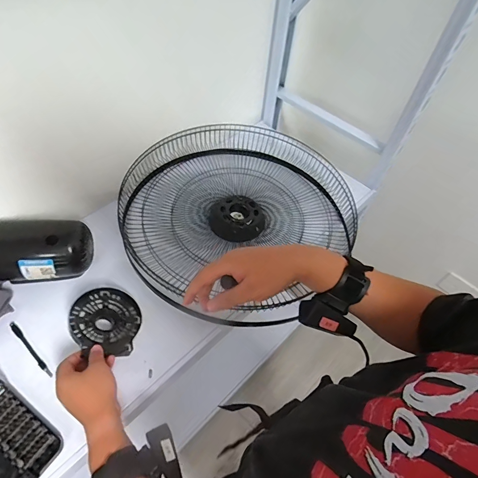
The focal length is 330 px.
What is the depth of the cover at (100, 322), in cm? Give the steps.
Opposite edges: (68, 322), (141, 322)
True span parallel to the image plane ≈ 12.4 cm
Span in the image = 141 − 68 = 73 px
Distance = focal length × true span / span in the image = 330 × 12.4 / 73 = 56.1 cm
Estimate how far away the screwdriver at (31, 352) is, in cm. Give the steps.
Opposite edges: (10, 323), (51, 376)
True span parallel to the image plane ≈ 11.4 cm
Span in the image = √((51 − 10)² + (376 − 323)²) = 67 px
Distance = focal length × true span / span in the image = 330 × 11.4 / 67 = 56.1 cm
